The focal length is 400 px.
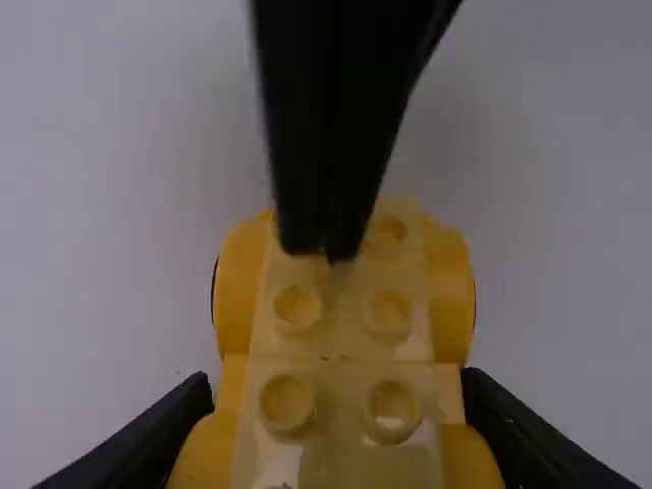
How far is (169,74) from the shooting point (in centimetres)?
17.1

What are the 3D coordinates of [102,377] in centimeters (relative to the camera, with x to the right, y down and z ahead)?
(-6.2, 3.4, 10.5)

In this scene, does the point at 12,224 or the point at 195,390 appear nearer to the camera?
the point at 195,390

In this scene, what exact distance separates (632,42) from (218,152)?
192 mm

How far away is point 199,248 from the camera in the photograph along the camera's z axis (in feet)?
0.412

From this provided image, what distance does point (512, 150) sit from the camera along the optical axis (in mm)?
147

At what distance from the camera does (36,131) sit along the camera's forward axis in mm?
153

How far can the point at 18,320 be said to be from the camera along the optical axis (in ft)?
0.373

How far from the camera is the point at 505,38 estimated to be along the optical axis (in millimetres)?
184

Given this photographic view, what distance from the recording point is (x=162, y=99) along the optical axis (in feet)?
0.533

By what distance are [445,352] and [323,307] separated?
29mm

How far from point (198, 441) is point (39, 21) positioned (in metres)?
0.227

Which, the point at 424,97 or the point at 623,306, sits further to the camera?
the point at 424,97

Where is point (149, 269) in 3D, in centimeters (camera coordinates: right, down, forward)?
(-5.7, 0.6, 12.2)

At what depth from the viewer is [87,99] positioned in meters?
0.162

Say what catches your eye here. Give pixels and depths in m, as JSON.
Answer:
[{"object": "studs", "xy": [392, 312], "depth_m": 0.066}]

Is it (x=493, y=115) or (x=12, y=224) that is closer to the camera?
(x=12, y=224)

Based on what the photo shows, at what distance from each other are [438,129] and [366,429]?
4.89 inches
